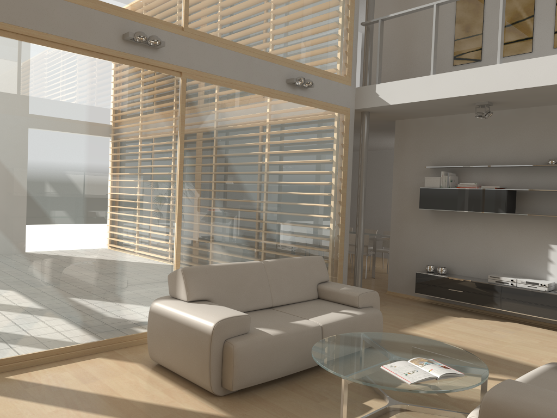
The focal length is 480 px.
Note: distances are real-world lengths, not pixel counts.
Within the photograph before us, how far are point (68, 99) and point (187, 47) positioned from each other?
1323mm

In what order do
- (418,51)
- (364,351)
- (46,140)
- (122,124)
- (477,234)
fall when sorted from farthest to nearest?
(418,51) → (477,234) → (122,124) → (46,140) → (364,351)

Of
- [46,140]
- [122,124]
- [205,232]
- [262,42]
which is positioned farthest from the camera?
[262,42]

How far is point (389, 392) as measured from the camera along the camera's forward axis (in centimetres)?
370

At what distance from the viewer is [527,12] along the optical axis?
20.0ft

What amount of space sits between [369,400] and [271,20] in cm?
416

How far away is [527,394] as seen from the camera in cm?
228

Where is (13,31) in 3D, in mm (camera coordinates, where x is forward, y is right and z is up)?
(3719, -2040, 1369)

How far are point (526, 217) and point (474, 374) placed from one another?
364cm

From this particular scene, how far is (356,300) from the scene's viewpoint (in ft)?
15.0

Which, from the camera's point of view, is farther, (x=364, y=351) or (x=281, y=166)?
(x=281, y=166)

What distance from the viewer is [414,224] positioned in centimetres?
723

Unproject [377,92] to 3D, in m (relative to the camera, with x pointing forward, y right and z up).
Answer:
(6.42, 1.31, 1.55)

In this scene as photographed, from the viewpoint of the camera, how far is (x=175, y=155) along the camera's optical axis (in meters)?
4.79

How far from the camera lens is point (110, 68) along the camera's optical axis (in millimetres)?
4286

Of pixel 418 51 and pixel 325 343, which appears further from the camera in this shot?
pixel 418 51

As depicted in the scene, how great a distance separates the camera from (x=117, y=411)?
319 centimetres

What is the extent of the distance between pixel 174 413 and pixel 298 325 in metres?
1.19

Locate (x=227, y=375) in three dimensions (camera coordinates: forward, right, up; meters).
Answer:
(3.43, -0.36, -1.18)

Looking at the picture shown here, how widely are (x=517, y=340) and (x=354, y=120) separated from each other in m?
3.96

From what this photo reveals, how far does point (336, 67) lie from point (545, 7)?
8.64ft

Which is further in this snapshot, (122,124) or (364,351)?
(122,124)

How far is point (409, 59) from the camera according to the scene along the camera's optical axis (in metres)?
7.32
